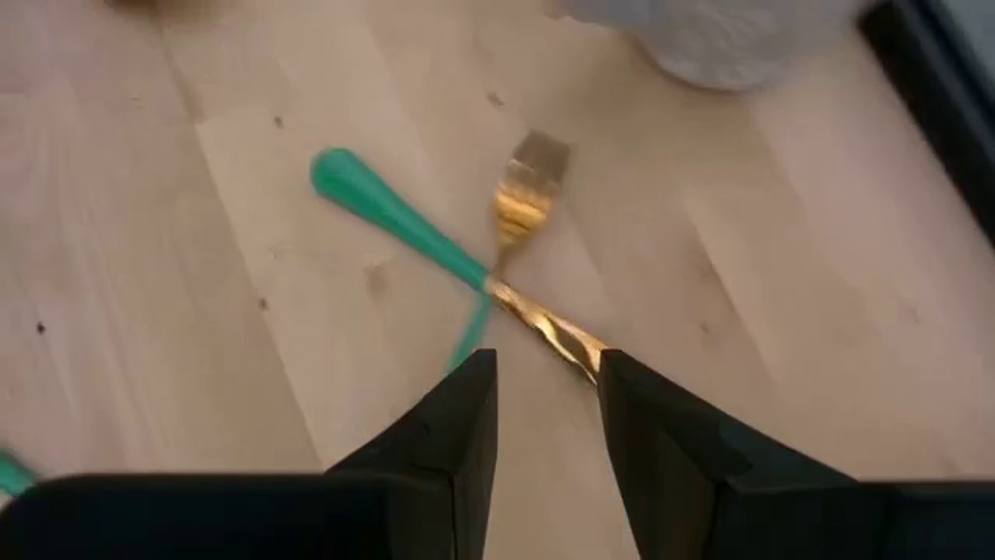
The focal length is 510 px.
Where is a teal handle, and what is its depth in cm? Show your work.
Pixel: (347, 181)
Endpoints: (315, 160), (467, 253)
Apparent size = sqrt((467 - 315)^2 + (253 - 160)^2) = 178 px
Real size ≈ 8.1 cm
Distance from the camera = focal length * real size / apparent size = 510 * 8.1 / 178 = 23.2 cm
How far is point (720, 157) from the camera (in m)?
0.224
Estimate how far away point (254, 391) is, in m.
0.216
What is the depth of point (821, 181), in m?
0.221
